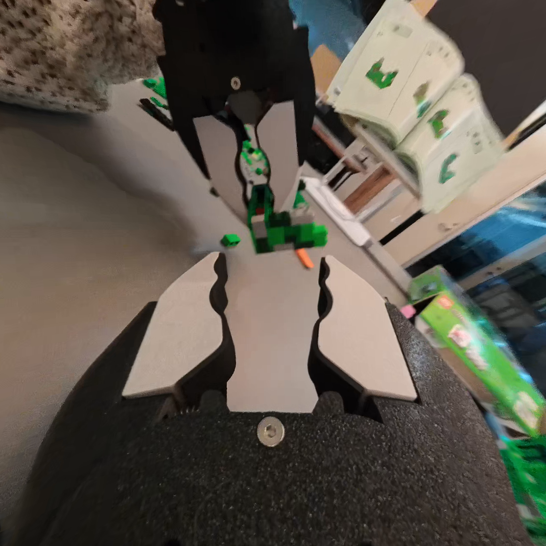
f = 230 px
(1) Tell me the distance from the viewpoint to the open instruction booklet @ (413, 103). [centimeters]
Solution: 41.3 centimeters
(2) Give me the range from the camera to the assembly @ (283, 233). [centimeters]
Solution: 17.5 centimeters
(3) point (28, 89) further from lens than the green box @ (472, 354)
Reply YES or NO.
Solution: NO
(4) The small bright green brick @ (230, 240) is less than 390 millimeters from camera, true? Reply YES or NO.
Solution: YES
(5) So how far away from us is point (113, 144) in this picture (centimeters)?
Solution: 22.1 centimeters
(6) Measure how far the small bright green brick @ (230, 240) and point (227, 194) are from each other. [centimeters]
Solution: 5.8 centimeters
